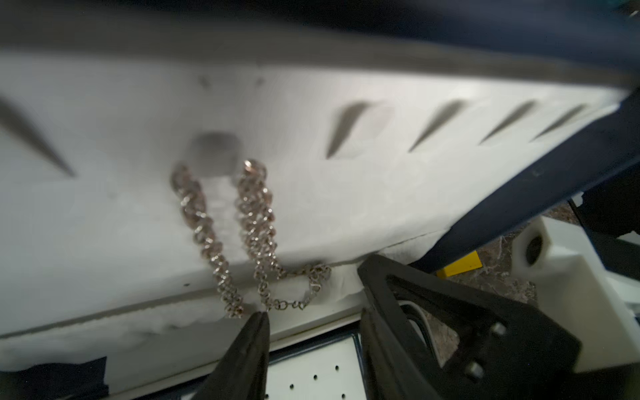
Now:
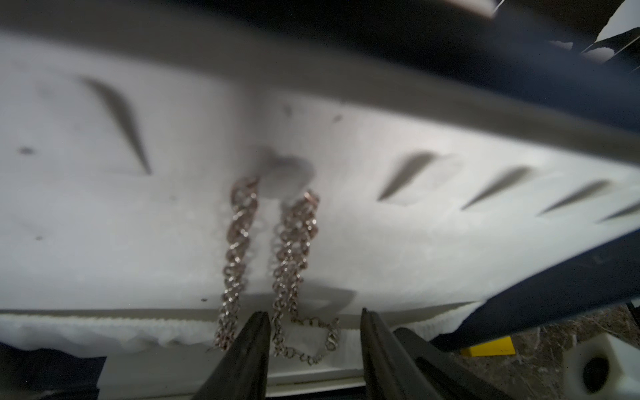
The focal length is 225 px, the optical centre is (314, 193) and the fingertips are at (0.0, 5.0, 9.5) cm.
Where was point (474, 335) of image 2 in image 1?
[446, 255]
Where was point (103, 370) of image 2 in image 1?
[106, 369]
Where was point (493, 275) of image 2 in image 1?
[453, 204]
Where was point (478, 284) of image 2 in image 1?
[441, 215]
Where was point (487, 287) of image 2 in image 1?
[450, 215]
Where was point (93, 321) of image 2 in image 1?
[78, 327]
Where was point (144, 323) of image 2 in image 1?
[132, 316]
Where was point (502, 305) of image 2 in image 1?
[465, 226]
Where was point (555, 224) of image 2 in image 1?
[496, 148]
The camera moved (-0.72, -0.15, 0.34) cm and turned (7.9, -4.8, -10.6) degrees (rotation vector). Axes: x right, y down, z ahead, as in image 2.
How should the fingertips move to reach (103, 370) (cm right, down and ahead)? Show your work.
Same point in image 1: (106, 369)
Lens distortion: small, but non-square pixels can throw off triangulation
Estimated depth ≈ 11.1 cm
Right of the camera ≈ -10.5 cm
Down from the camera ≈ 8.2 cm
Offset = (right, down, depth) − fingertips = (-10.5, 8.2, 11.1) − (0.0, 5.0, 9.5) = (-10.5, 3.2, 1.6) cm
Between the fingers? no
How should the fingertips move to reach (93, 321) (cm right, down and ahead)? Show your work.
Same point in image 1: (78, 327)
Lens distortion: small, but non-square pixels can throw off triangulation
Estimated depth ≈ 9.1 cm
Right of the camera ≈ -8.9 cm
Down from the camera ≈ 4.8 cm
Offset = (right, down, depth) − fingertips = (-8.9, 4.8, 9.1) − (0.0, 5.0, 9.5) = (-8.9, -0.2, -0.4) cm
Between the fingers? no
